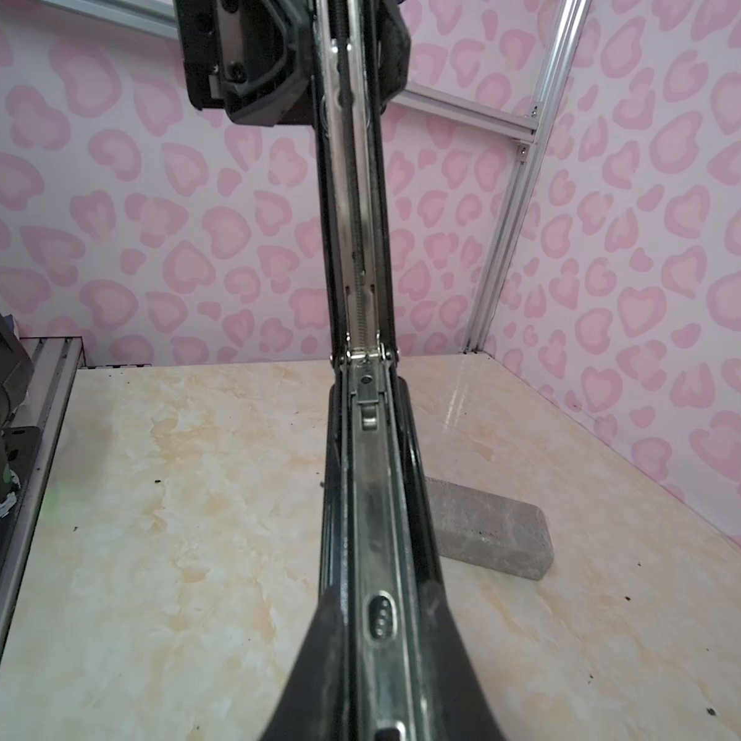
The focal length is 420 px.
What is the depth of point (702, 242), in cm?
55.6
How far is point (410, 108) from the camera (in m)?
0.673
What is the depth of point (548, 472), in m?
0.551
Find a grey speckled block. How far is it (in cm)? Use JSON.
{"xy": [490, 531], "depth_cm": 39.2}
